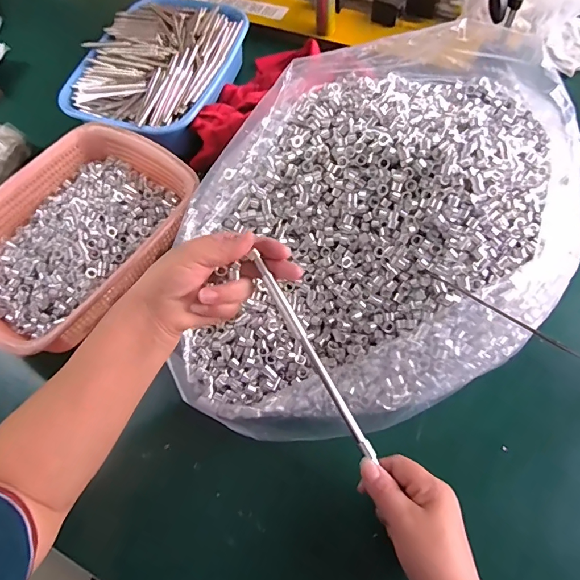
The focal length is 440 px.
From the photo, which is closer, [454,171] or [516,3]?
[454,171]

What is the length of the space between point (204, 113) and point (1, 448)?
457mm

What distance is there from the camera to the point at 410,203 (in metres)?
0.45

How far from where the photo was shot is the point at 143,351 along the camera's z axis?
38.7cm

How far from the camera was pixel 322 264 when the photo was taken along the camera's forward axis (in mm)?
490

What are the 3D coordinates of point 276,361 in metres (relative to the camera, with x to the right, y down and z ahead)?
(-0.014, 0.077, 0.465)

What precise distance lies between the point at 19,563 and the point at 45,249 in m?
0.34

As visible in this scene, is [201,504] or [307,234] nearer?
[201,504]

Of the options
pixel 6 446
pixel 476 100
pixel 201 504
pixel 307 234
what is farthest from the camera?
pixel 476 100

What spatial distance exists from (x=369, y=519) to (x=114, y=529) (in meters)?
0.25

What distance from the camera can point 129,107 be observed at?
2.005 ft

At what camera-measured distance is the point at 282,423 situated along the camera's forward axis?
1.377 feet

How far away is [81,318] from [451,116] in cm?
45.0

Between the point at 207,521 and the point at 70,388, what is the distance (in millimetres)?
184

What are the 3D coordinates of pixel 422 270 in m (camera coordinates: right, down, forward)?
(0.133, -0.019, 0.438)

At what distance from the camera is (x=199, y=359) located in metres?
0.47

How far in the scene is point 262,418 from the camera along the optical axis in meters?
0.43

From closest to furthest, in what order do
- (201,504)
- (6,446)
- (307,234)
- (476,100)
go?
1. (6,446)
2. (201,504)
3. (307,234)
4. (476,100)

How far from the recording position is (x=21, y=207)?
0.56m

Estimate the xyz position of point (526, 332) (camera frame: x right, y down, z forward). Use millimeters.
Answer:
(251, 45, 460)

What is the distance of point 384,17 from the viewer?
0.72m

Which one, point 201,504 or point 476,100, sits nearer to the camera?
point 201,504

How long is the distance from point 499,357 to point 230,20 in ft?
2.01
